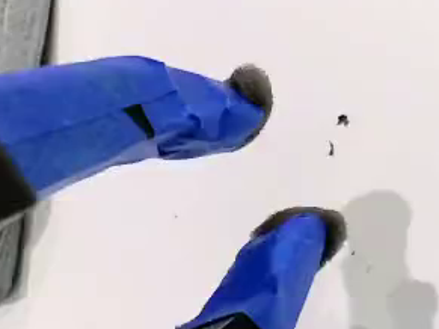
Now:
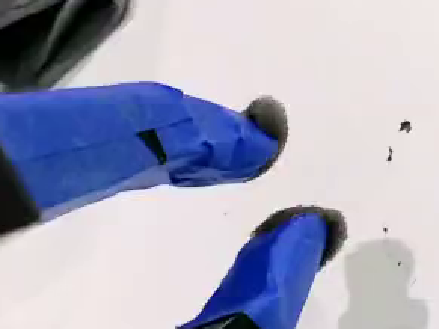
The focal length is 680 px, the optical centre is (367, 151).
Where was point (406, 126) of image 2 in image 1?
[343, 119]
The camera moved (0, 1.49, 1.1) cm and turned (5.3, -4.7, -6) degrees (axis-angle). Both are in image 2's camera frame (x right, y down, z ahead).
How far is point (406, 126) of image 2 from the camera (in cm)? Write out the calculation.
Match in image 1: (343, 119)
Lens distortion: small
With the camera's turn undone = (343, 119) rotated by (-5.3, 4.7, 6) degrees = (399, 182)
Shift in y = 182 - 126 = 56 px
Pixels from centre = 182 - 151 = 31 px
Depth = (focal length * move down - pixels from centre * move ahead) / shift = (680 * 1.49 - 31 * 1.1) / 56 = (1013.2 - 34.1) / 56 = 979.1 / 56 = 17.5 cm
